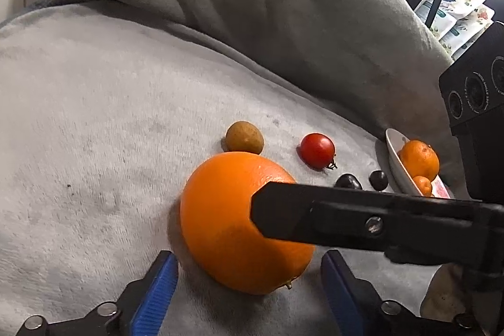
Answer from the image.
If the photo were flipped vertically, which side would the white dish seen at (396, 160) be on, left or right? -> right
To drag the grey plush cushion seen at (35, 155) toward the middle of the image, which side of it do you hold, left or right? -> right
